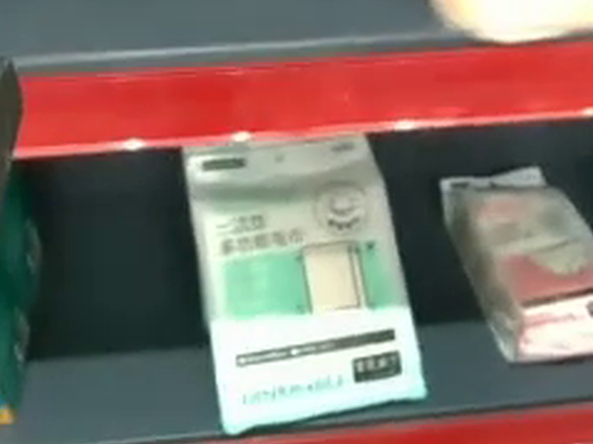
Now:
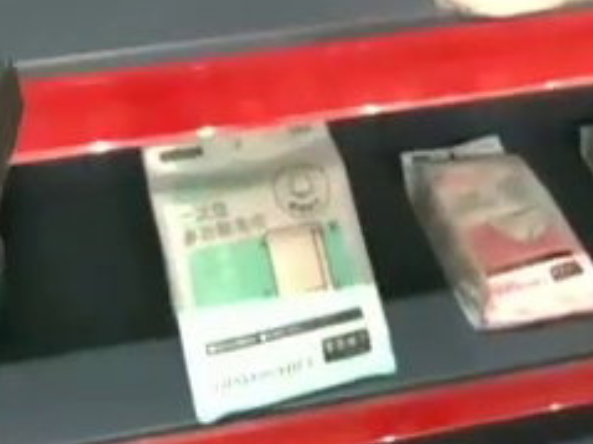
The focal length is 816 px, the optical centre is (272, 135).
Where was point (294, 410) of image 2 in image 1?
[317, 428]
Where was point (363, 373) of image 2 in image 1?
[392, 396]
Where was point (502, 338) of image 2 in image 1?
[534, 372]
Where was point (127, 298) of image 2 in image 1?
[162, 303]
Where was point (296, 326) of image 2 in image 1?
[328, 343]
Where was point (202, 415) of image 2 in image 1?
[228, 426]
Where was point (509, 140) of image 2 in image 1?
[551, 173]
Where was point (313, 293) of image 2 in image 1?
[347, 312]
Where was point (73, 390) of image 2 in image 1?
[101, 392]
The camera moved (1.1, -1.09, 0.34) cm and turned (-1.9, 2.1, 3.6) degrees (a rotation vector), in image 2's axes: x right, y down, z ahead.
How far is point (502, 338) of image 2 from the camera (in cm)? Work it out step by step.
In image 1: (534, 372)
Lens distortion: small
Corrected for the turn = (534, 372) rotated by (1.9, -2.1, -3.6) degrees = (512, 325)
Parallax in y = 325 - 338 = -13 px
Pixels from centre = 325 - 135 = 190 px
Depth = (focal length * move down - pixels from centre * move ahead) / parallax = (816 * (-1.09) - 190 * 0.34) / (-13) = (-889.44 - 64.6) / (-13) = -954.04 / (-13) = 73.4 cm
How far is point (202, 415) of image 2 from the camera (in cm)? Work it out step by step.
In image 1: (228, 426)
Lens distortion: small
Corrected for the turn = (228, 426) rotated by (1.9, -2.1, -3.6) degrees = (216, 400)
Parallax in y = 400 - 415 = -15 px
Pixels from centre = 400 - 135 = 265 px
Depth = (focal length * move down - pixels from centre * move ahead) / parallax = (816 * (-1.09) - 265 * 0.34) / (-15) = (-889.44 - 90.1) / (-15) = -979.54 / (-15) = 65.3 cm
